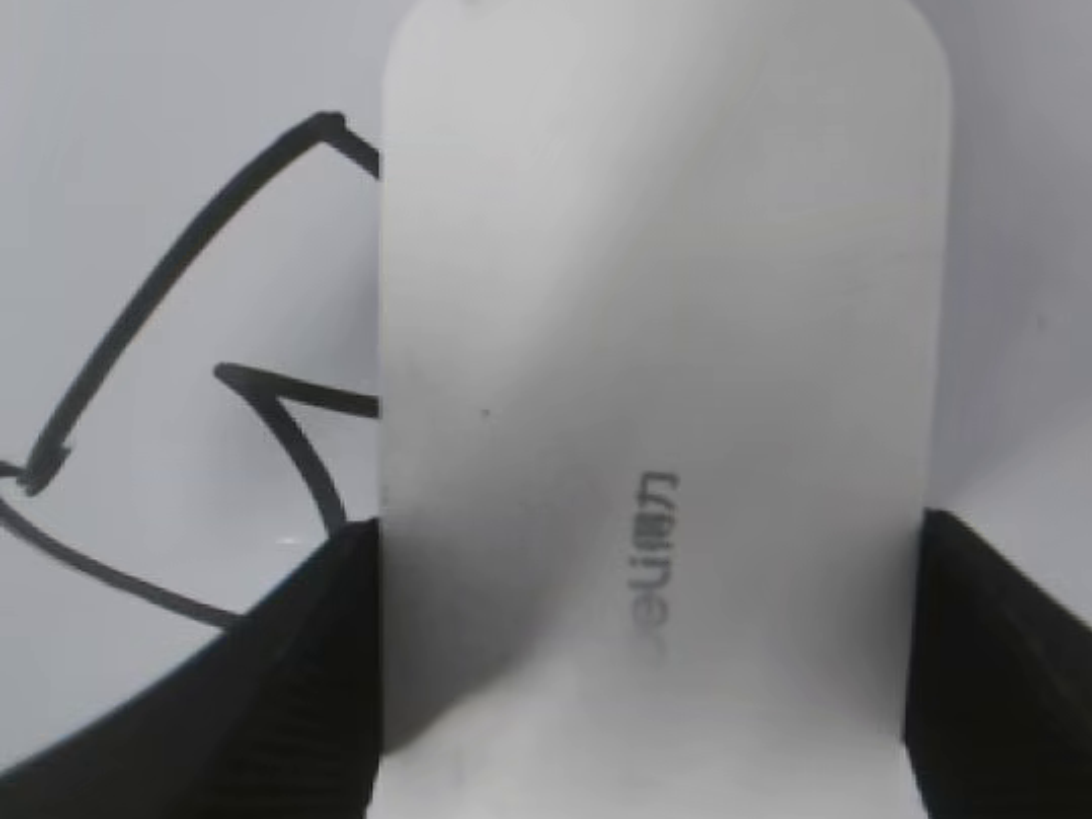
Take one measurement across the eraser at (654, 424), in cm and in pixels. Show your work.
Actual size ≈ 6.0 cm
Edge pixels: (380, 422), (931, 428)
Size in the image = √((931 - 380)² + (428 - 422)²) = 551 px
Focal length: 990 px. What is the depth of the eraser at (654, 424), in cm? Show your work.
Depth = focal length × actual size / size in the image = 990 × 6.0 / 551 = 10.8 cm
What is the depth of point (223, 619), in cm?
15.8
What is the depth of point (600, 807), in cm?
11.5
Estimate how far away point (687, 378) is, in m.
0.11
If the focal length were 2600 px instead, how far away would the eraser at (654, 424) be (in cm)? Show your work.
Depth = focal length × actual size / size in the image = 2600 × 6.0 / 551 = 28.3 cm
